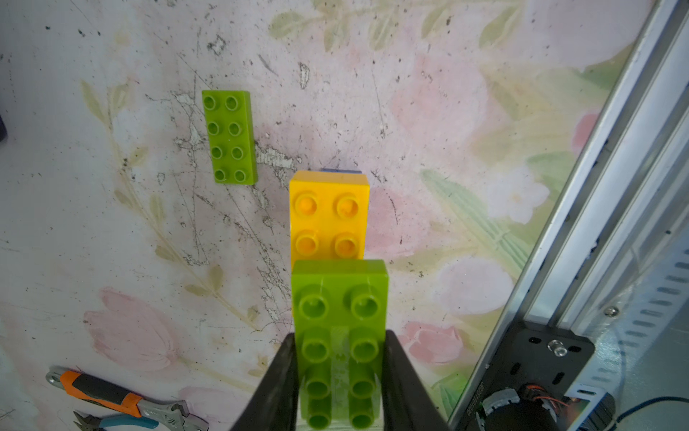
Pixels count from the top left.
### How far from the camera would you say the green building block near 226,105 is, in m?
0.168 m

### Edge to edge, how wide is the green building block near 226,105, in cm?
3.4 cm

